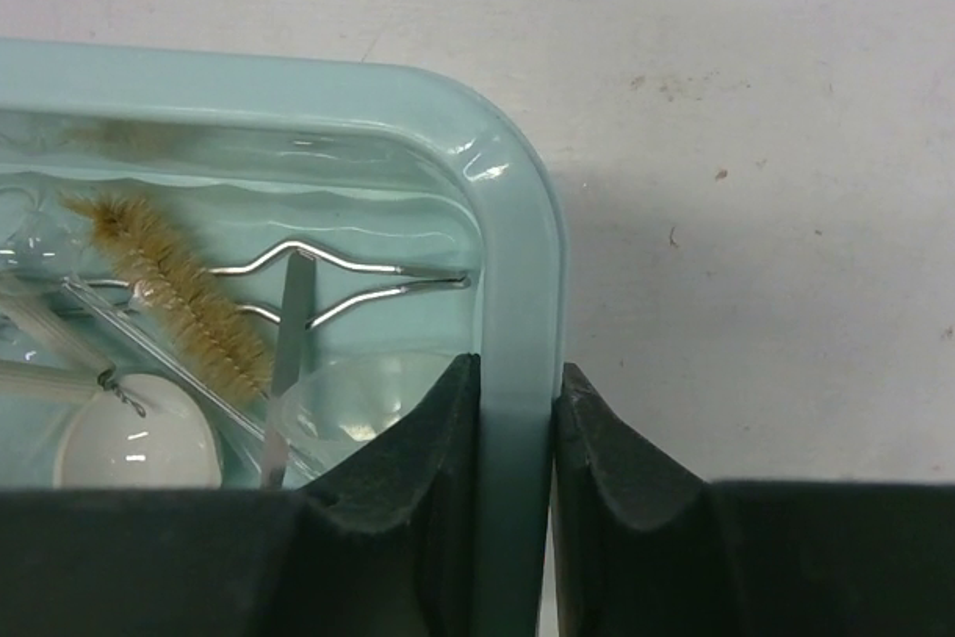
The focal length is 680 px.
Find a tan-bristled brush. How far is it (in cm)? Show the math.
Location: (140, 241)
Edges: (101, 194), (260, 395)
Size in pixels = sqrt((260 - 101)^2 + (395 - 194)^2) = 256 px
True size: about 9.3 cm
Depth = focal length * true size / size in pixels = 680 * 9.3 / 256 = 24.7 cm
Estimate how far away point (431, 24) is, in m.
0.247
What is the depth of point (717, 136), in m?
0.250
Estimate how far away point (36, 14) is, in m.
0.247
